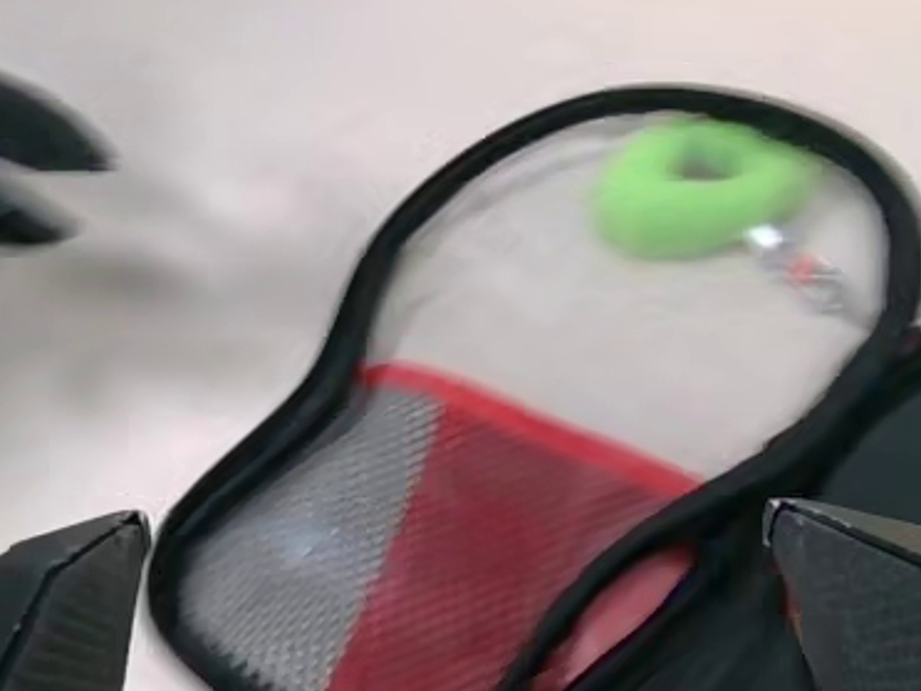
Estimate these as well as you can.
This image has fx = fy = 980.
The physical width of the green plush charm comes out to 7.3 cm.
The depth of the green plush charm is 33.6 cm.
